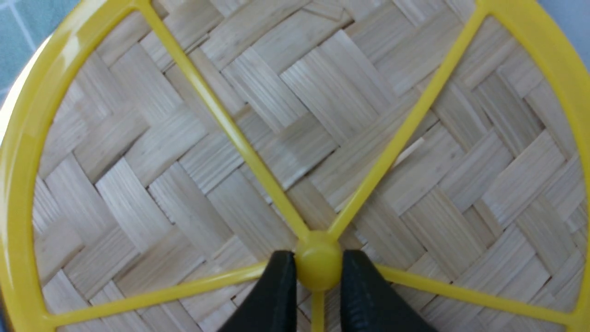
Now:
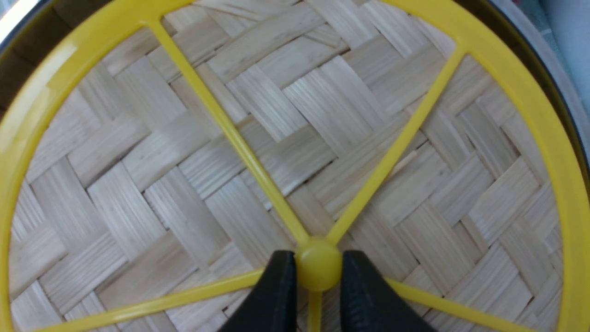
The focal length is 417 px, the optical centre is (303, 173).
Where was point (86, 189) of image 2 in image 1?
[94, 184]
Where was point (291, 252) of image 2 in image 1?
on the gripper
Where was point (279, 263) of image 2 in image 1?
on the gripper
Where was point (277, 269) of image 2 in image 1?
on the gripper
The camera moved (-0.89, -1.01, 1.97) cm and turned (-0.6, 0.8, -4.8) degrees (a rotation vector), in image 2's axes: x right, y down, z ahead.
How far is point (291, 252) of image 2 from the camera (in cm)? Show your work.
In image 1: it moves with the camera, so can't triangulate
Depth by eye ≈ 11.4 cm
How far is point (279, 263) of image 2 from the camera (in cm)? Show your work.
In image 1: it moves with the camera, so can't triangulate
Depth by eye ≈ 10.5 cm
